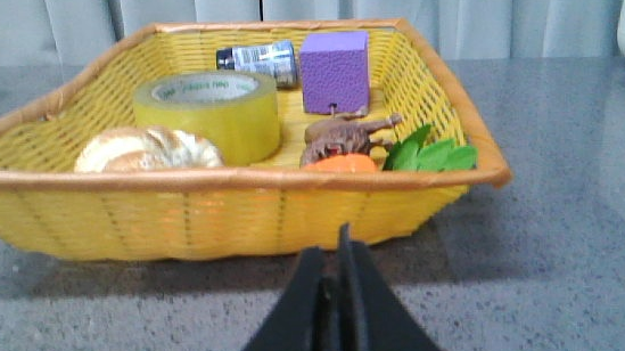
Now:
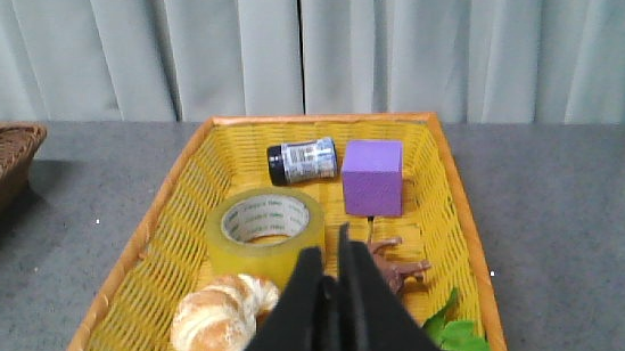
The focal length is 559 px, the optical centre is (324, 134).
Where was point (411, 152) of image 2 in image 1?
[379, 60]
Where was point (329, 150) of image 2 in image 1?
[287, 52]
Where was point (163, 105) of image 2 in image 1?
[106, 44]
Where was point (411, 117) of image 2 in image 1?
[378, 23]
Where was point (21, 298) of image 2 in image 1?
out of view
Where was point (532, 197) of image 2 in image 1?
[514, 102]
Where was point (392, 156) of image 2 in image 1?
[356, 40]
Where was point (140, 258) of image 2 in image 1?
[47, 118]
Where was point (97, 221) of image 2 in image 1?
hidden
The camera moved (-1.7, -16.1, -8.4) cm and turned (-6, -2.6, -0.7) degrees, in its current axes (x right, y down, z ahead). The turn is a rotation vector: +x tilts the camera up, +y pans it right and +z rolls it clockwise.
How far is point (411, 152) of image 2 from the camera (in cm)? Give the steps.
In image 1: (379, 60)
Lens distortion: small
Corrected for the turn = (379, 60) rotated by (6, 2.6, 0.7) degrees = (407, 0)
Parallax in y = 0 - 152 = -152 px
Pixels from centre = 0 - 134 = -134 px
Depth = (focal length * move down - pixels from centre * move ahead) / parallax = (559 * (-16.1) - (-134) * (-8.4)) / (-152) = (-8999.9 - 1125.6) / (-152) = -10125.5 / (-152) = 66.6 cm
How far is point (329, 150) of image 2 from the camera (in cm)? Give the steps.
In image 1: (287, 52)
Lens distortion: small
Corrected for the turn = (287, 52) rotated by (6, 2.6, 0.7) degrees = (313, -9)
Parallax in y = -9 - 150 = -159 px
Pixels from centre = -9 - 134 = -143 px
Depth = (focal length * move down - pixels from centre * move ahead) / parallax = (559 * (-16.1) - (-143) * (-8.4)) / (-159) = (-8999.9 - 1201.2) / (-159) = -10201.1 / (-159) = 64.2 cm
